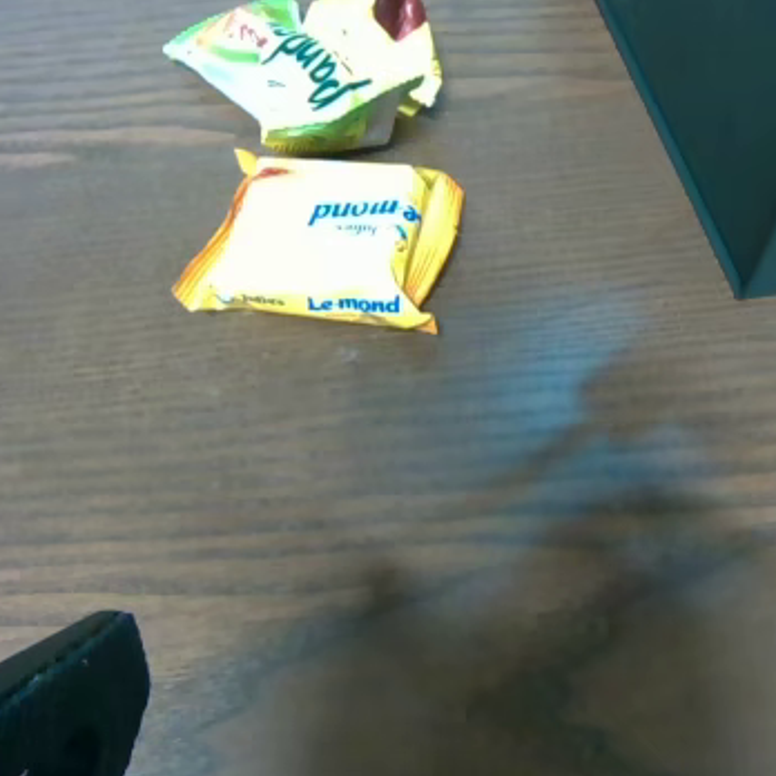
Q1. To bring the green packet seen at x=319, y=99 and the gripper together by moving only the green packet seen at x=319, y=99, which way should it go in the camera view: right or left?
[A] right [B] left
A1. [A]

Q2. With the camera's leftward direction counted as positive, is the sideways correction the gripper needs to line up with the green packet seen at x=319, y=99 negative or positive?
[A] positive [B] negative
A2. [A]

